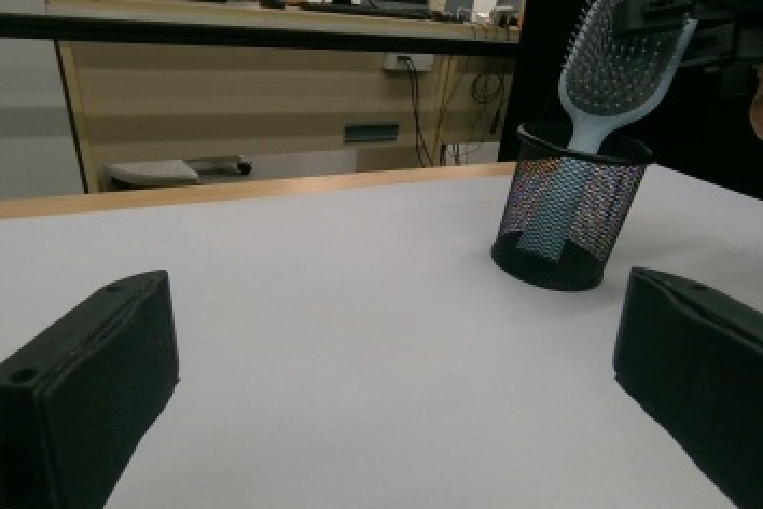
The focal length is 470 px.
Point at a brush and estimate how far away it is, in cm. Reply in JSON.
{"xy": [619, 65], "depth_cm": 32.2}
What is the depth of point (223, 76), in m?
1.33
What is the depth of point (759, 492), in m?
0.07
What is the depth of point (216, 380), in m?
0.23
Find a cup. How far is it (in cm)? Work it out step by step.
Pixel: (572, 195)
Edges: (553, 287), (582, 154)
Size in pixels = √((582 - 553)² + (287 - 154)²) = 136 px
Real size ≈ 9.4 cm
Distance = focal length · real size / size in pixels = 470 · 9.4 / 136 = 32.5 cm
